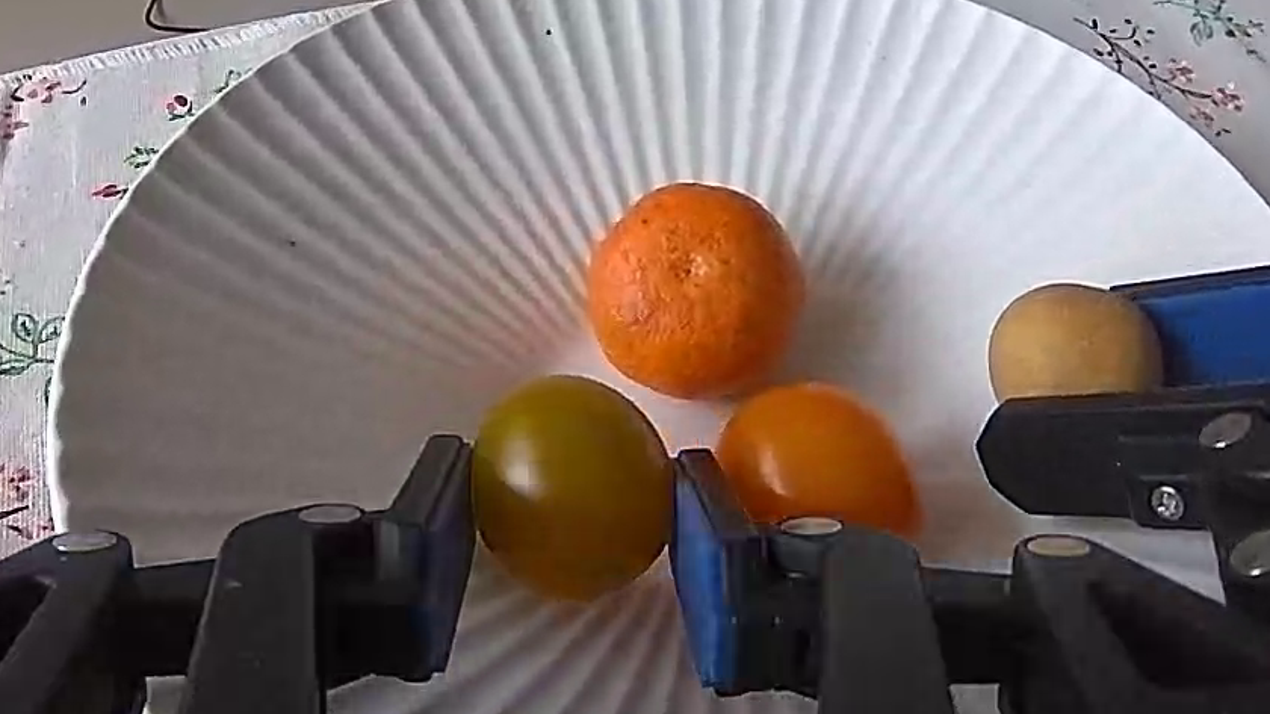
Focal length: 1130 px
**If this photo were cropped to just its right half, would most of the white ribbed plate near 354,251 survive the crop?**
No

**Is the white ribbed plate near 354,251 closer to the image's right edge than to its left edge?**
No

